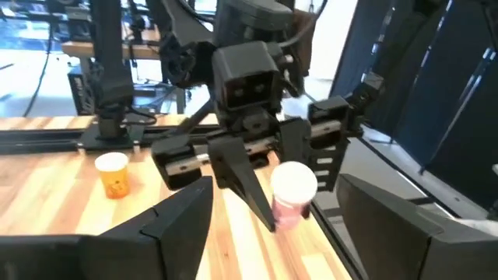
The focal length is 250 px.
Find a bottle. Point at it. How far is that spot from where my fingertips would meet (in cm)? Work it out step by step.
Where the fingertips would meet: pixel (275, 186), depth ≈ 11.0 cm
Bottle: pixel (292, 195), depth ≈ 14.4 cm
Ahead = object depth − fingertip depth = 14.4 − 11.0 = 3.4 cm
Right of the fingertips ≈ 1.3 cm
Down from the fingertips ≈ 1.1 cm
Total distance = √(ahead² + right² + down²) = √(3.4² + 1.3² + 1.1²) = 3.8 cm
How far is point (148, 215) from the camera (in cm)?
6.9
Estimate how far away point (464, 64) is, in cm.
187.1
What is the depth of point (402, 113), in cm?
246.1
